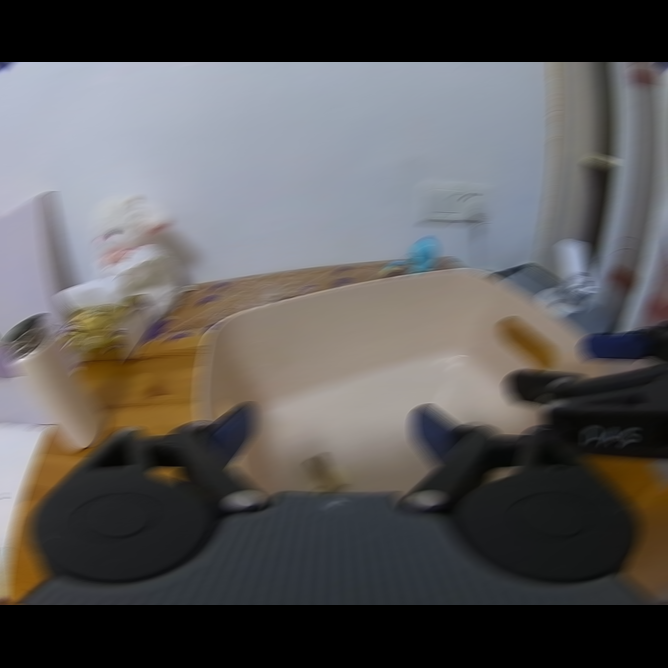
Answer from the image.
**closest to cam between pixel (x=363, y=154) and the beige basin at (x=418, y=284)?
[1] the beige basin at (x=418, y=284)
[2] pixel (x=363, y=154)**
1

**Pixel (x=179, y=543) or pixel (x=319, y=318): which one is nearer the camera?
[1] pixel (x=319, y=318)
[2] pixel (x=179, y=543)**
2

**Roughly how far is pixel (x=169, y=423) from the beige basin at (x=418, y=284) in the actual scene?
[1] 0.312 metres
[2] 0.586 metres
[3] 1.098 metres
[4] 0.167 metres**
1

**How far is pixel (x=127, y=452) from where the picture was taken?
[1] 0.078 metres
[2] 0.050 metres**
1

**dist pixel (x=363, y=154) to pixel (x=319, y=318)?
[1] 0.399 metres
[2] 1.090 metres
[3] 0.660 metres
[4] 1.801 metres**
1

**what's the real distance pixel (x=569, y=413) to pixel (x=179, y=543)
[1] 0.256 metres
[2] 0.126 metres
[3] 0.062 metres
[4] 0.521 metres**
2

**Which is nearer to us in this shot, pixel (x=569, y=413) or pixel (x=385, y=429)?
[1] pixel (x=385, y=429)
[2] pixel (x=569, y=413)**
2

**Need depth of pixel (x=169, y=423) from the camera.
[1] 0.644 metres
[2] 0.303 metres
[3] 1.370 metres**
2

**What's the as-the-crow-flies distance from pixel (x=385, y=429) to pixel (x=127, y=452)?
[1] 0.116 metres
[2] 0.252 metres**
2

